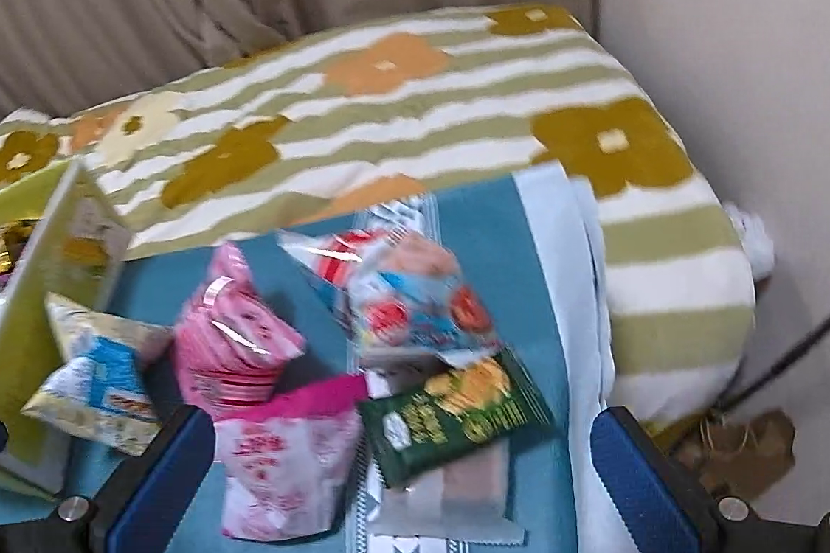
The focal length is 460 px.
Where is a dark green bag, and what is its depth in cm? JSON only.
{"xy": [457, 414], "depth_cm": 22.8}
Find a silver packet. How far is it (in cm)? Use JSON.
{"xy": [457, 499], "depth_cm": 21.9}
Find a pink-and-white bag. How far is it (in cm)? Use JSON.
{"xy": [284, 466], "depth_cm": 21.9}
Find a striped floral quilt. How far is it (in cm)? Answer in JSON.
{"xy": [398, 105], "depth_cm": 81.4}
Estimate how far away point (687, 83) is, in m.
0.736
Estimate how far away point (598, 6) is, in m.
1.039
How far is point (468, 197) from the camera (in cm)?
37.9
